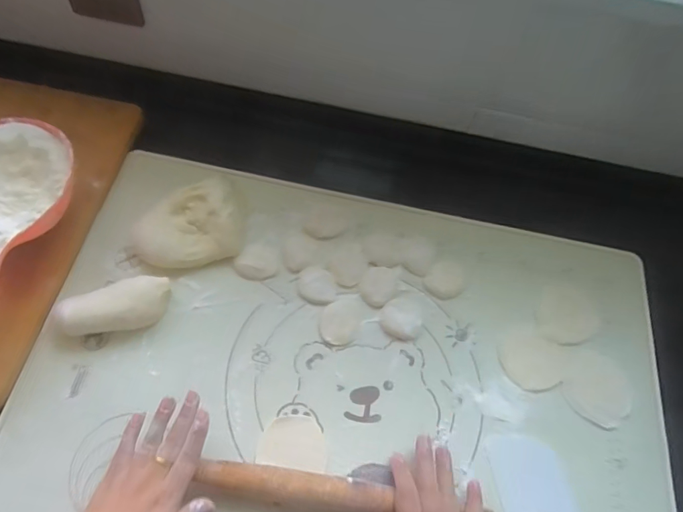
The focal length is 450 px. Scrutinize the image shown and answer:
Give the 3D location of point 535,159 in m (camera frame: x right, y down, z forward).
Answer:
(0.341, -0.172, 0.843)

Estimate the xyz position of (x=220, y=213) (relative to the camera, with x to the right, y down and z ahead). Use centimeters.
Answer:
(-13.8, -4.8, 50.3)

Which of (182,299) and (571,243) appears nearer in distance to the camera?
(182,299)

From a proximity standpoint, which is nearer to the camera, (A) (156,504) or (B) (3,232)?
(A) (156,504)

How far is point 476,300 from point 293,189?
25.6cm

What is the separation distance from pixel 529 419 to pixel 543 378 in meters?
0.048

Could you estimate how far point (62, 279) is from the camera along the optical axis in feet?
1.571

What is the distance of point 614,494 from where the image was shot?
0.466 metres

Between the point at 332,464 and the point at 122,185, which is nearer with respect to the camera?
the point at 332,464

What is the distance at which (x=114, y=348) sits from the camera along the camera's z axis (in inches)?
18.04

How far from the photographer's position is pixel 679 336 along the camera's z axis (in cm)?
68.2

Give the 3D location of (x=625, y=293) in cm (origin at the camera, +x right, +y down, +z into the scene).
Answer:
(32.3, 4.3, 55.6)

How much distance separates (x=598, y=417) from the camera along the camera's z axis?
0.497 metres

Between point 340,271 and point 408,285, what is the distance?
7.9 cm

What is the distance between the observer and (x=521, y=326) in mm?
523

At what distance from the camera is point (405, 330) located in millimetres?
507

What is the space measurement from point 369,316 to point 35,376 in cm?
35.3

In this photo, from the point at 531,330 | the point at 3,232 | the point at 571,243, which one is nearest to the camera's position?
the point at 3,232

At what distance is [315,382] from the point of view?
1.543ft

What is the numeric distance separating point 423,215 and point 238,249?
23.6 centimetres

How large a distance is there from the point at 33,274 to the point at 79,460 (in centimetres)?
19.7

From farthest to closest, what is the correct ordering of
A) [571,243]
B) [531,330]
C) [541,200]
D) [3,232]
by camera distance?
[541,200] > [571,243] > [531,330] > [3,232]

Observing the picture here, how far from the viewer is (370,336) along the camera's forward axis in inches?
19.66
